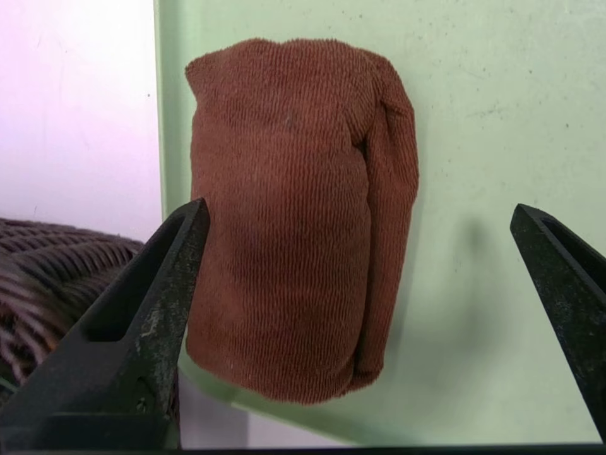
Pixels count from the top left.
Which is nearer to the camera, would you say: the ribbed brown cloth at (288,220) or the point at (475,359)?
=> The ribbed brown cloth at (288,220).
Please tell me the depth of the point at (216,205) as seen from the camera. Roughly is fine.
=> 13 centimeters.
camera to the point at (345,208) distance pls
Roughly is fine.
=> 13 centimeters.
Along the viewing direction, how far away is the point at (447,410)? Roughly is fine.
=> 18 centimeters.
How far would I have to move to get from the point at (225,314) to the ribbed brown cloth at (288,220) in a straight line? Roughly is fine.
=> 4 centimeters.
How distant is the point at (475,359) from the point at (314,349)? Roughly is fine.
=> 8 centimeters.
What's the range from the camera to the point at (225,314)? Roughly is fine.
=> 14 centimeters.
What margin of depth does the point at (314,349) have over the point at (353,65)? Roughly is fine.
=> 2 centimeters.
